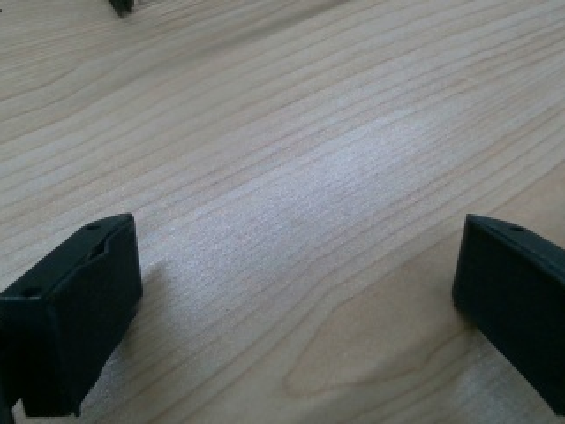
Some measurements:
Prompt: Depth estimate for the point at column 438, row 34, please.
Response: 154 mm

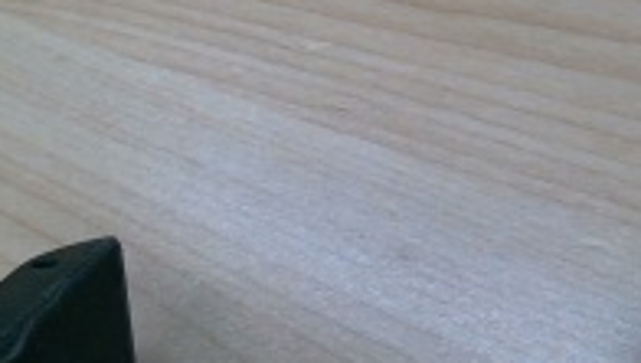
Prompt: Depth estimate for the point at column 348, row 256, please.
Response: 110 mm

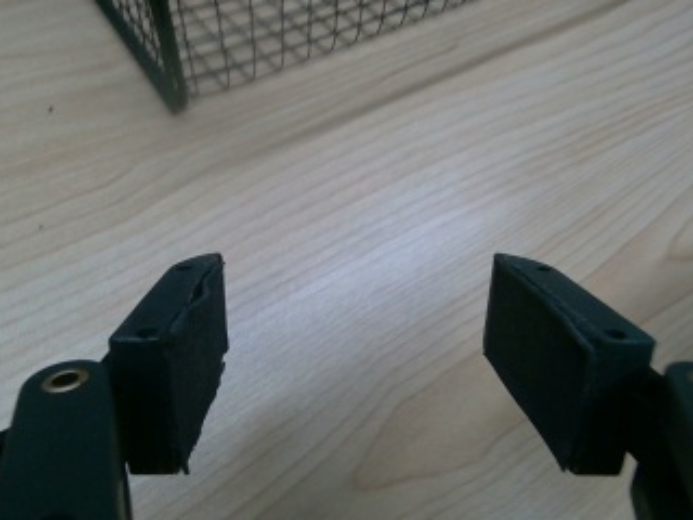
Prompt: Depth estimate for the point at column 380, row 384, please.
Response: 133 mm

